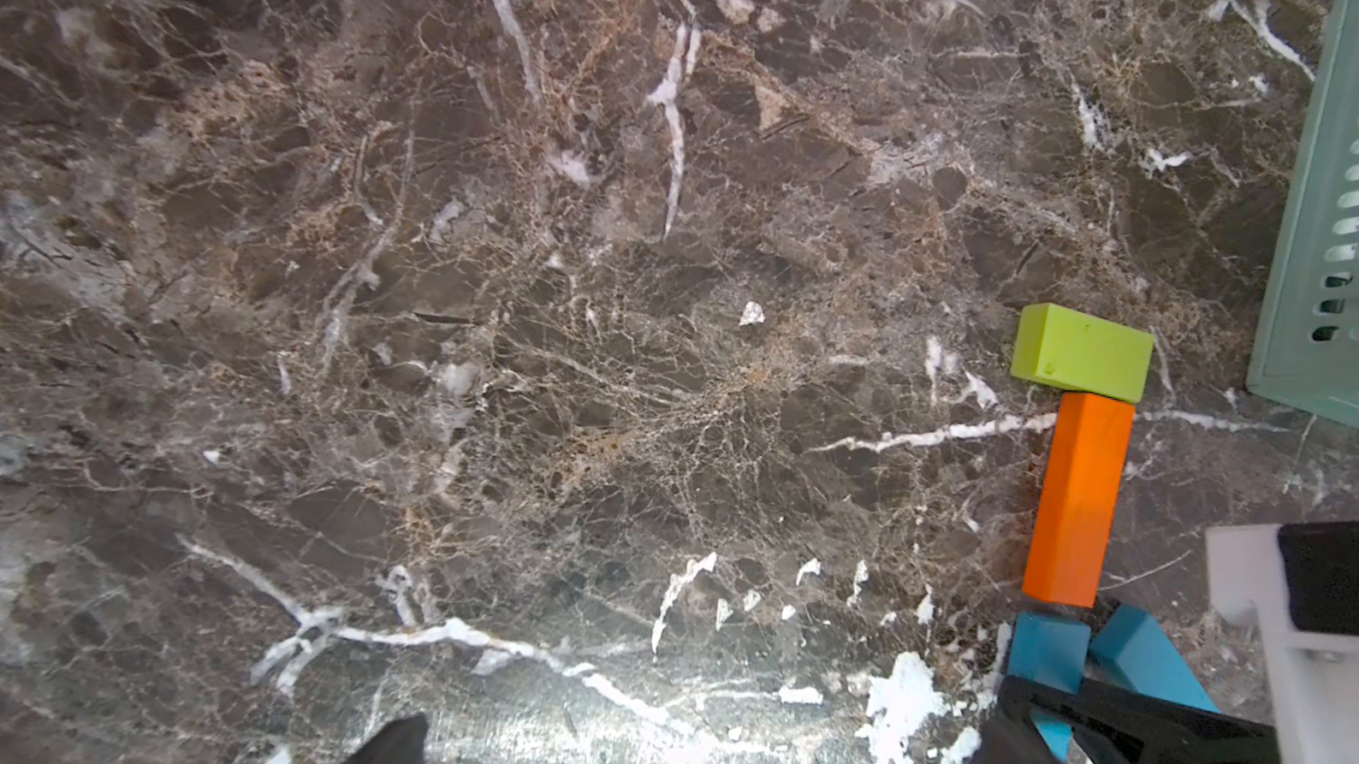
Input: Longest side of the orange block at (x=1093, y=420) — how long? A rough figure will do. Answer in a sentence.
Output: That's around 0.09 m.
